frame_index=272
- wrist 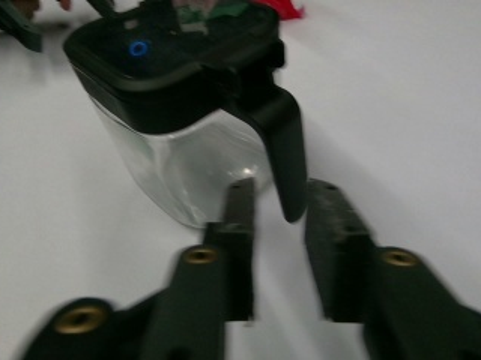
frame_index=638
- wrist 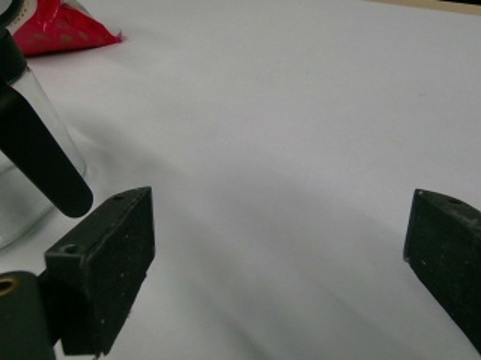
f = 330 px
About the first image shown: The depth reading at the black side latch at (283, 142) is 116 mm.
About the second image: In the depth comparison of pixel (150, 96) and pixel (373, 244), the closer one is pixel (373, 244).
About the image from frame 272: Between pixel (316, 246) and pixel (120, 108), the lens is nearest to pixel (316, 246).
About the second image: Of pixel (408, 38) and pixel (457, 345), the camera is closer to pixel (457, 345).
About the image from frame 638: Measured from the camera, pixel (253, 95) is 236 mm away.
